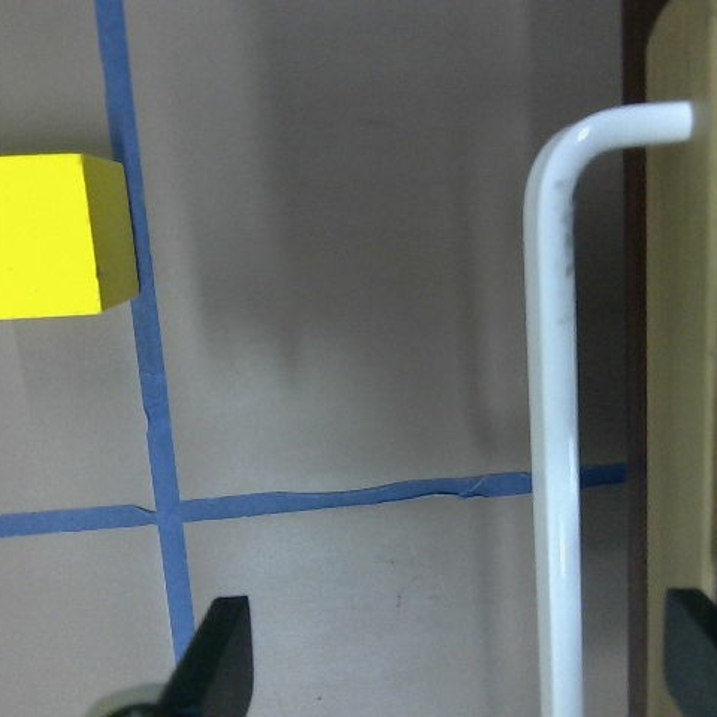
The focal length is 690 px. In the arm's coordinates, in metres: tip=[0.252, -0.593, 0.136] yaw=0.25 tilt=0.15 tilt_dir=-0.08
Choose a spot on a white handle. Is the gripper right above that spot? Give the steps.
White handle: at (632, 126)
Spot straight below the gripper: (384, 442)
Error right in the picture ≈ 0.033 m
Error up in the picture ≈ 0.105 m
Picture right, in the arm's axes = (cos(yaw), sin(yaw)) = (cos(0.25), sin(0.25)) = (0.969, 0.247)
Picture up, in the arm's axes = (-sin(yaw), cos(yaw)) = (-0.247, 0.969)
Move = error right × picture right + error up × picture up = 0.033 × (0.969, 0.247) + 0.105 × (-0.247, 0.969) = (0.006, 0.110) m
Target = tip + move = (0.252, -0.593) + (0.006, 0.110) = (0.258, -0.483) m
Length of the move = √(0.006² + 0.110²) = 0.110 m
Lined up (within 0.02 m)? 0.110 ≥ 0.02, so no
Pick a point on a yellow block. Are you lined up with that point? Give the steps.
Yellow block: at (32, 238)
Spot straight below the gripper: (384, 442)
Error right in the picture ≈ -0.117 m
Error up in the picture ≈ 0.089 m
Picture right, in the arm's axes = (cos(yaw), sin(yaw)) = (cos(0.25), sin(0.25)) = (0.969, 0.247)
Picture up, in the arm's axes = (-sin(yaw), cos(yaw)) = (-0.247, 0.969)
Move = error right × picture right + error up × picture up = -0.117 × (0.969, 0.247) + 0.089 × (-0.247, 0.969) = (-0.135, 0.057) m
Target = tip + move = (0.252, -0.593) + (-0.135, 0.057) = (0.117, -0.536) m
Length of the move = √((-0.135)² + 0.057²) = 0.147 m
Lined up (within 0.02 m)? 0.147 ≥ 0.02, so no
